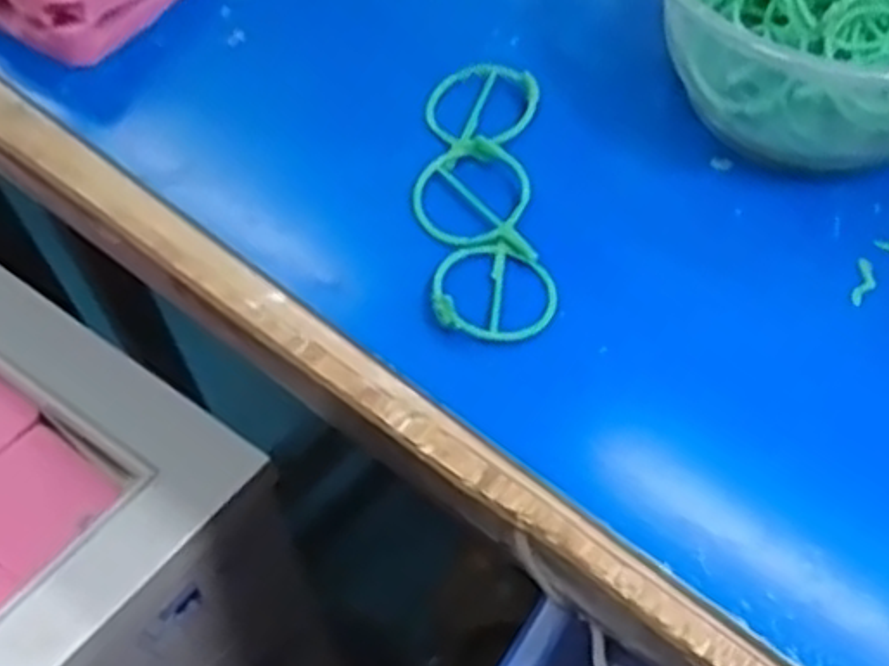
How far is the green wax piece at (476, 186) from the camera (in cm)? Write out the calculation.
Edges: (471, 65), (497, 344)
Actual size ≈ 8.7 cm
Size in the image = sqrt((497 - 471)^2 + (344 - 65)^2) = 280 px
Focal length ≈ 1050 px
Distance = focal length * actual size / size in the image = 1050 * 8.7 / 280 = 32.6 cm
